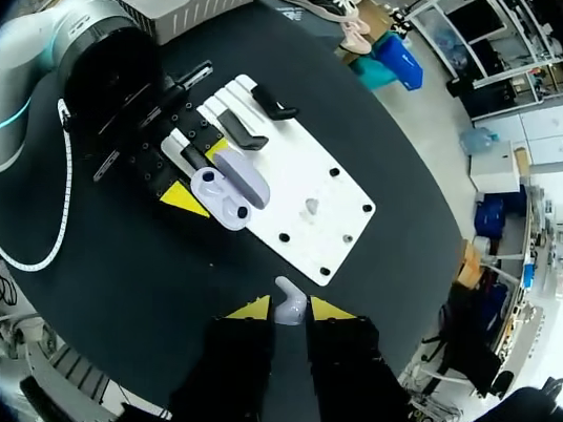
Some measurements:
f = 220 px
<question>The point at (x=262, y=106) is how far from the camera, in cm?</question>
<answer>27.2 cm</answer>
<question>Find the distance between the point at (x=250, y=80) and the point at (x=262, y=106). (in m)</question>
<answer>0.054 m</answer>
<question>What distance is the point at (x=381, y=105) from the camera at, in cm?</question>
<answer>37.4 cm</answer>
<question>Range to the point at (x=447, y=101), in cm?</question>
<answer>179.1 cm</answer>
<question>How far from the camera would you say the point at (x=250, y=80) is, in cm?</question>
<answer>28.0 cm</answer>
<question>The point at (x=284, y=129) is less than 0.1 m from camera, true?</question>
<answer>no</answer>
